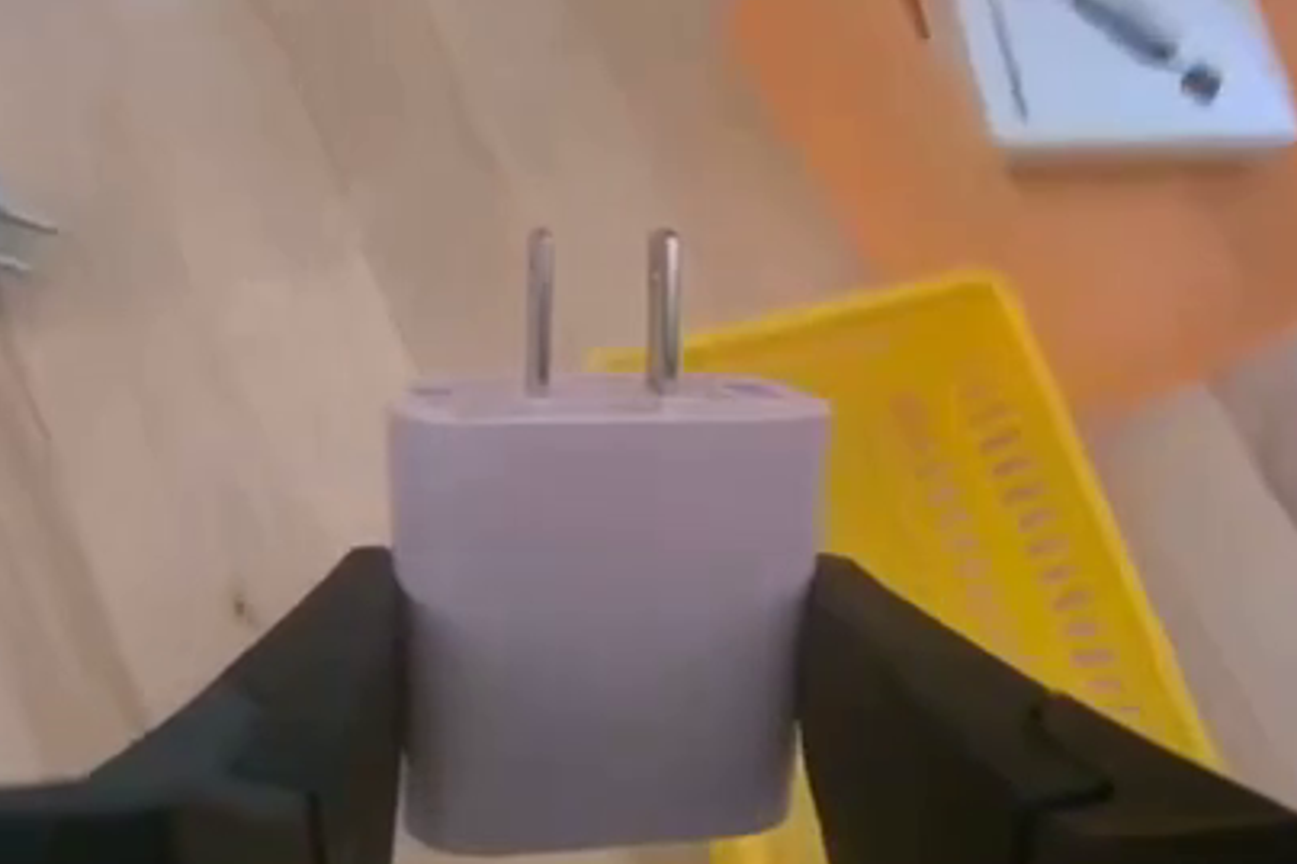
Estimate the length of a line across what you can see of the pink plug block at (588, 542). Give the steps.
Actual span ≈ 3.8 cm
Endpoints: (393, 542), (813, 542)
Span in pixels = 813 - 393 = 420 px
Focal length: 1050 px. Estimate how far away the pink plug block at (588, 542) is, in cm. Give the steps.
Distance = focal length · actual span / span in pixels = 1050 · 3.8 / 420 = 9.5 cm
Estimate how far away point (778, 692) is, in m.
0.098
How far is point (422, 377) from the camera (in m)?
0.279
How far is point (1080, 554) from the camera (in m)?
0.248
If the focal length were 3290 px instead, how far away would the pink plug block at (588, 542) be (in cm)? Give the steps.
Distance = focal length · actual span / span in pixels = 3290 · 3.8 / 420 = 29.8 cm
